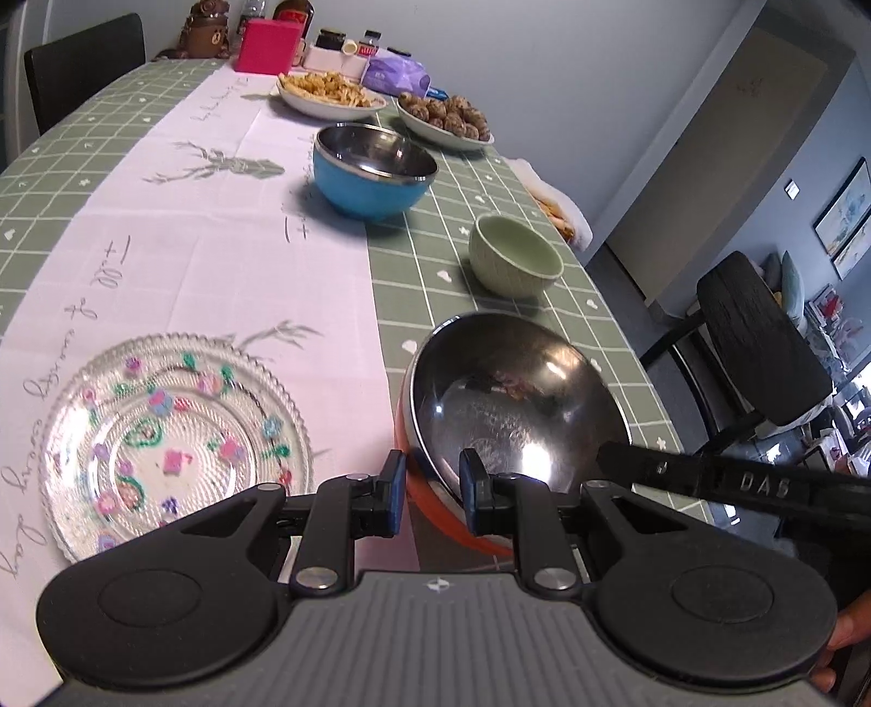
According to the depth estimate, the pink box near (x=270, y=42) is 57.4 centimetres from the camera.
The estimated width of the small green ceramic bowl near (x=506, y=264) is 8.6 centimetres.
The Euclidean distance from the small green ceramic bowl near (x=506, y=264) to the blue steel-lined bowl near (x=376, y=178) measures 13.7 centimetres.
